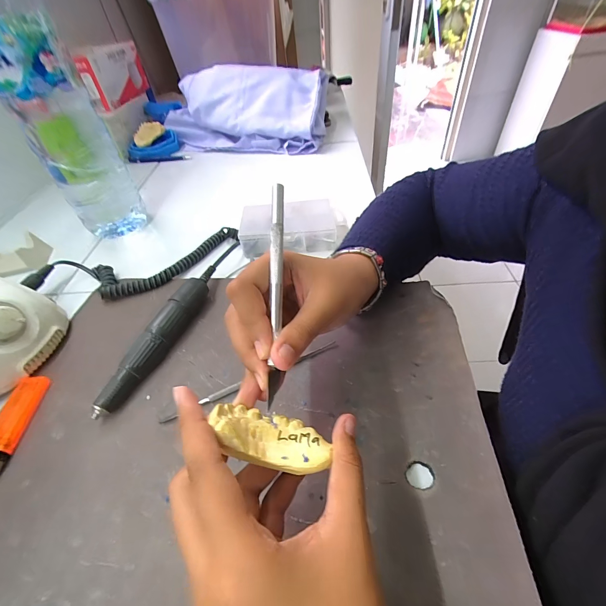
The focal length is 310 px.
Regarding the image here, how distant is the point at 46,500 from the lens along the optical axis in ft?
0.707

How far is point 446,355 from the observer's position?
27.0cm

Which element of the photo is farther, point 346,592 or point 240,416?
point 240,416

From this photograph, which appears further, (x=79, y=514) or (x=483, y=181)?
(x=483, y=181)

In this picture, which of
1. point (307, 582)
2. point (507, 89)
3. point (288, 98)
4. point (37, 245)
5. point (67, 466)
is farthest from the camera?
point (507, 89)

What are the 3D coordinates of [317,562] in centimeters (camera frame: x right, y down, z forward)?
(0.6, 10.6, 12.6)

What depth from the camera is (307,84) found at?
0.632 metres

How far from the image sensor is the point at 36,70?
11.67 inches

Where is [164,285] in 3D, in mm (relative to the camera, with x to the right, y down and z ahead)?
(-161, -20, 358)

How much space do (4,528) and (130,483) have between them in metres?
0.082

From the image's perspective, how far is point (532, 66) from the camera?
167.0cm

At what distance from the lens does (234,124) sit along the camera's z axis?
59.8 cm

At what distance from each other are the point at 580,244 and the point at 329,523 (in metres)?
0.218

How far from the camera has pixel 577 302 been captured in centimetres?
19.4

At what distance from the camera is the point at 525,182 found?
0.229m

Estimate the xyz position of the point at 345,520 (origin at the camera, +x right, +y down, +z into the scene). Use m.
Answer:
(0.019, 0.098, 0.139)

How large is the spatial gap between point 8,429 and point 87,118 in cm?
32.7

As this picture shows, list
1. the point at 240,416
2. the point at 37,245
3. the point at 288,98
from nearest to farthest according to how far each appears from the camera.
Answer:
the point at 240,416
the point at 37,245
the point at 288,98

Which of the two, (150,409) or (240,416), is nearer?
(240,416)

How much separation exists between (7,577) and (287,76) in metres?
0.779

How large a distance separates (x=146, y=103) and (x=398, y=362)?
77.4cm

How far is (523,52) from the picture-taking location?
190.3 centimetres

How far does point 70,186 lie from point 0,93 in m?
0.098
